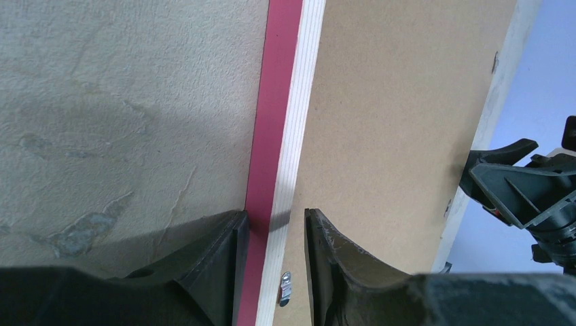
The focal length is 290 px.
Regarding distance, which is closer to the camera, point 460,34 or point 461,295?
point 461,295

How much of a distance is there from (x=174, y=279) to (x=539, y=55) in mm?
853

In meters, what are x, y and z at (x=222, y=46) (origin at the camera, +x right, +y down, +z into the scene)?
(-0.028, -0.048, 0.116)

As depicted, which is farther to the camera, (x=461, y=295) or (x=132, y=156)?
(x=132, y=156)

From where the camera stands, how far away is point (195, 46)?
0.356ft

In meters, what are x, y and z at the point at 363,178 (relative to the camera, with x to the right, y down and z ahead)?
(0.052, 0.009, 0.216)

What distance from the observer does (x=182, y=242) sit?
0.130 metres

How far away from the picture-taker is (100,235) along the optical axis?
0.340 feet

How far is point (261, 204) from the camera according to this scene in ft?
0.469

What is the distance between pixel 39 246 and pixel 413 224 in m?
0.320

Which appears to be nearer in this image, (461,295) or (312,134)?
(461,295)

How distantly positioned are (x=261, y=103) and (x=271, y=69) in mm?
16

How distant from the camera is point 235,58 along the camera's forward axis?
0.122m

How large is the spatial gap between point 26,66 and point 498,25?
0.450 metres

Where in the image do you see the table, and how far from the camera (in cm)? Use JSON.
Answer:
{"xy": [81, 81], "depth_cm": 8.7}

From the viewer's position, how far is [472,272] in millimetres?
732

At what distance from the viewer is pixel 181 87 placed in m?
0.109

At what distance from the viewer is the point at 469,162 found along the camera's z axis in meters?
0.369
